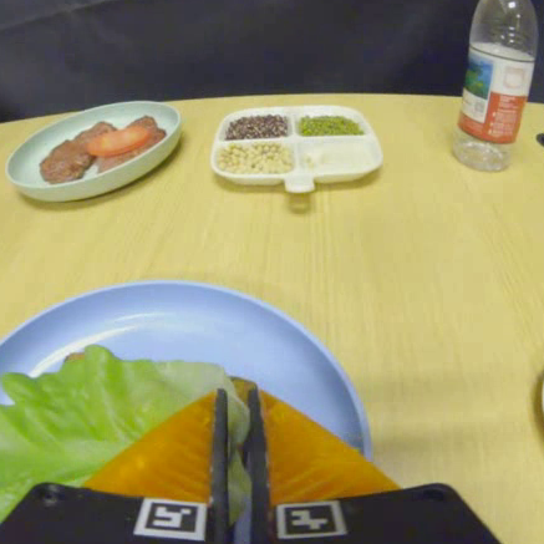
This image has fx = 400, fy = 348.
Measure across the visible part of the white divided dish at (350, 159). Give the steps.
True span: about 16.7 cm
Edges: (210, 153), (379, 146)
Span in pixels = sqrt((379 - 210)^2 + (153 - 146)^2) = 169 px
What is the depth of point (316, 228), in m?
0.301
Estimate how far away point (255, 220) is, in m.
0.315
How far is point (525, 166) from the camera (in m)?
0.359
